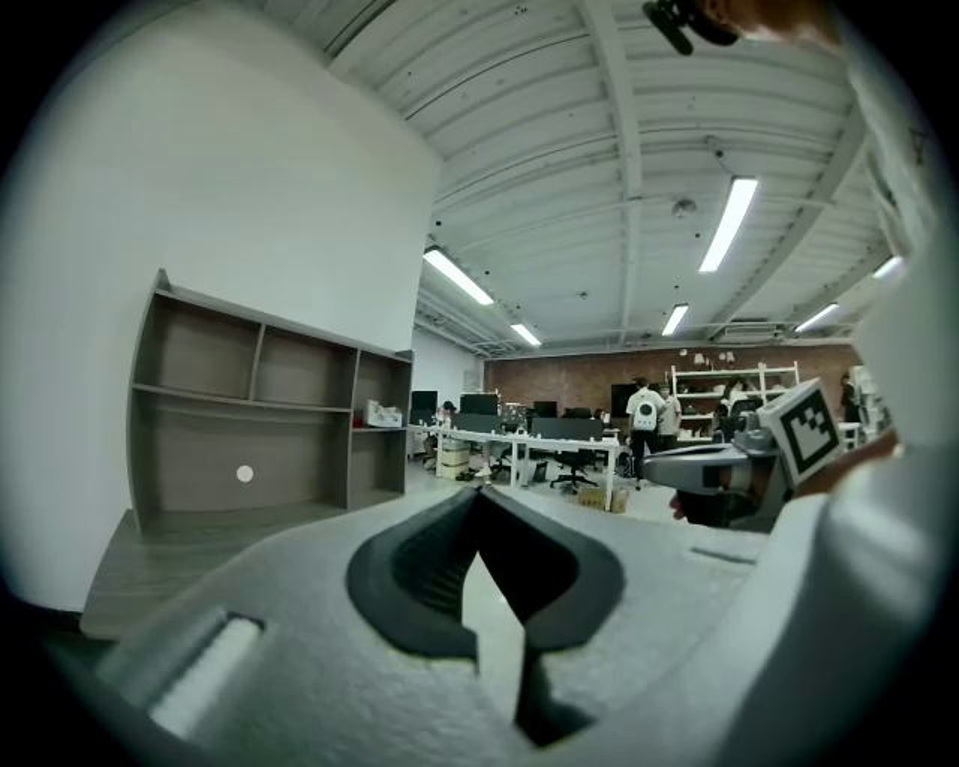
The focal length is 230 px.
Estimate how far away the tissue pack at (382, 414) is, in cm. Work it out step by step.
Physical size ≈ 13.4 cm
Edge pixels: (366, 412), (402, 417)
Apparent size = √((402 - 366)² + (417 - 412)²) = 36 px
Distance = focal length × physical size / apparent size = 230 × 13.4 / 36 = 85.6 cm
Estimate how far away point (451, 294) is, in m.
3.49
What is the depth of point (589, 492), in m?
2.21
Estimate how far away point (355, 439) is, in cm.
82.0
